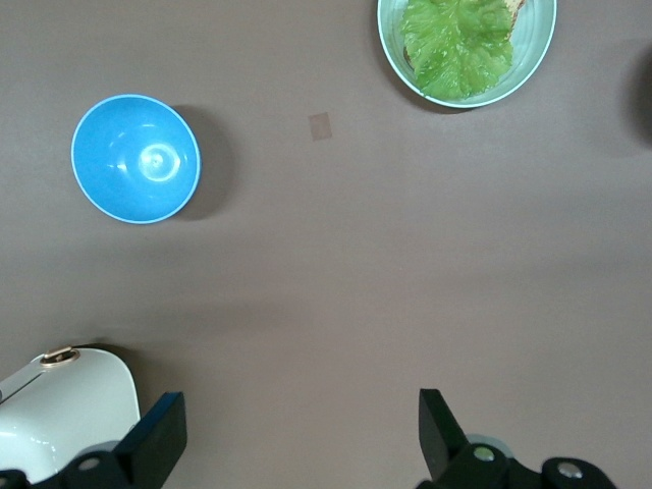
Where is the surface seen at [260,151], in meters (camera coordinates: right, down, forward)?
(-0.082, -0.116, 0.470)

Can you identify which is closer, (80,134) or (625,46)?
(80,134)

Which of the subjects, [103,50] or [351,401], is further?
[351,401]

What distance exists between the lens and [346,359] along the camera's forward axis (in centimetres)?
52.2

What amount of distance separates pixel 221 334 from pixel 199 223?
146 millimetres

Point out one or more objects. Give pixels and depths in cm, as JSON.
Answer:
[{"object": "toaster", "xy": [71, 413], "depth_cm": 39.6}]

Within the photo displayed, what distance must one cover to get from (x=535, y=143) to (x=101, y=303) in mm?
576

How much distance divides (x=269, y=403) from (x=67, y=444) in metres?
0.230

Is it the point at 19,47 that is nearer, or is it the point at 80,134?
the point at 80,134

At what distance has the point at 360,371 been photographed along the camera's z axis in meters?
0.526

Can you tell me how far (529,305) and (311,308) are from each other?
0.286 meters

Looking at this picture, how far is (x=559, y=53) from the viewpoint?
1.514 ft

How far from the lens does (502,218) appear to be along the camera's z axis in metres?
0.495

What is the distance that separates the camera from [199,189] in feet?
1.565

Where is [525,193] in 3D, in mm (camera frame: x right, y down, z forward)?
(244, -70, 490)

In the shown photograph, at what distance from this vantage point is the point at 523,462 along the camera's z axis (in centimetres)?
56.1

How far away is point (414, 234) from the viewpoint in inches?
19.47

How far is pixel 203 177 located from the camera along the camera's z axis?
18.68 inches
